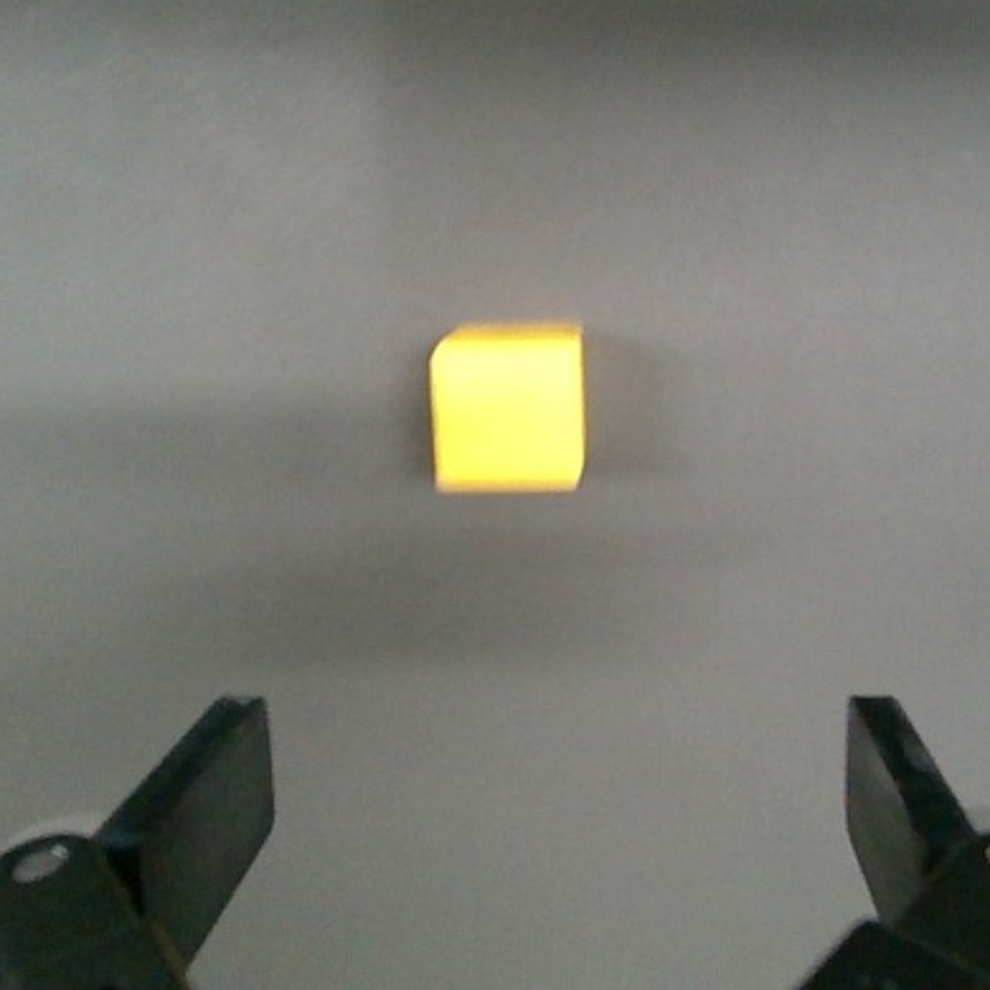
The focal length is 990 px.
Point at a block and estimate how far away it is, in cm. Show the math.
Location: (508, 382)
Opposite edges: (432, 407), (582, 407)
Apparent size = 582 - 432 = 150 px
Actual size ≈ 5.1 cm
Distance from the camera = focal length * actual size / apparent size = 990 * 5.1 / 150 = 33.7 cm
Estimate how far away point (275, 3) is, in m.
0.365
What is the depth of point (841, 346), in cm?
38.8
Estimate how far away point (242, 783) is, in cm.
14.2
